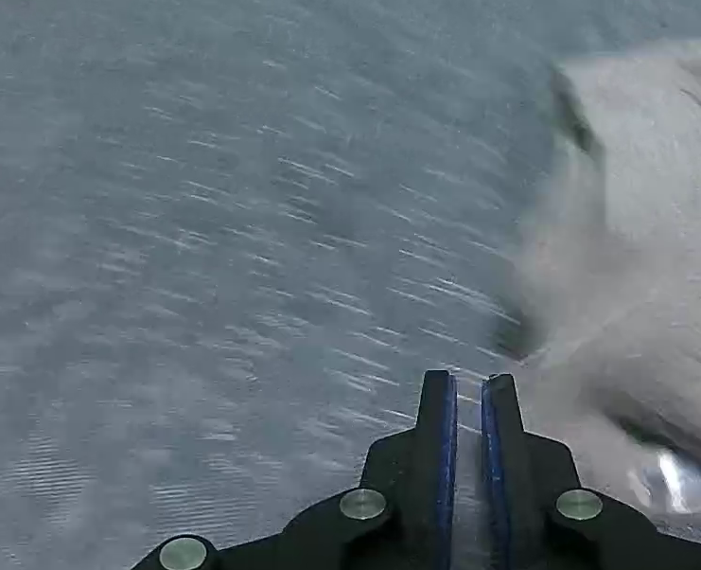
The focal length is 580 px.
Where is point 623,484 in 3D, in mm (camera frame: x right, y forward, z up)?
(68, 133, -54)

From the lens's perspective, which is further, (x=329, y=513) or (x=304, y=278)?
(x=304, y=278)

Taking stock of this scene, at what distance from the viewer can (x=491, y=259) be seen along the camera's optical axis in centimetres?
19.1

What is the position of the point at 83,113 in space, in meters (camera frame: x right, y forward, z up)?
(-0.136, 0.260, 0.080)

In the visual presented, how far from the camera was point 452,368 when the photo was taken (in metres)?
0.173

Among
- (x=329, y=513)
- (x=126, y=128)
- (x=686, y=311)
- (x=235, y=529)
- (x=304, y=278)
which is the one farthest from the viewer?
(x=126, y=128)

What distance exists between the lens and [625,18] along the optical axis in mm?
264

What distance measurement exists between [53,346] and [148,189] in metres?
0.074

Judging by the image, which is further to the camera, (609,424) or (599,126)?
(599,126)

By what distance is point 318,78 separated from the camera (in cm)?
25.3

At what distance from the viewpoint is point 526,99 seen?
23.3 centimetres

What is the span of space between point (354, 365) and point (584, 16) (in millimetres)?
223

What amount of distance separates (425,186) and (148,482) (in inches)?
5.53

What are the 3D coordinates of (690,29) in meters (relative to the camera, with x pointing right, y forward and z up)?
(0.182, 0.256, 0.139)

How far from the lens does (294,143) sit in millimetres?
231

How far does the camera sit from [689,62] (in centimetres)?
16.6

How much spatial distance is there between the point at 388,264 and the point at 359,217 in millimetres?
23

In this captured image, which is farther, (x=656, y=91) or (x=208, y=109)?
(x=208, y=109)

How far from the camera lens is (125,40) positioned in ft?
0.963

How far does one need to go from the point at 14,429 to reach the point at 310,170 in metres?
0.148

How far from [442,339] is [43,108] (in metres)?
0.238

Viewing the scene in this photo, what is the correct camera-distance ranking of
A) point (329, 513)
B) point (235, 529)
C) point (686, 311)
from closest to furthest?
1. point (329, 513)
2. point (686, 311)
3. point (235, 529)

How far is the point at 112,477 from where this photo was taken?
164 millimetres
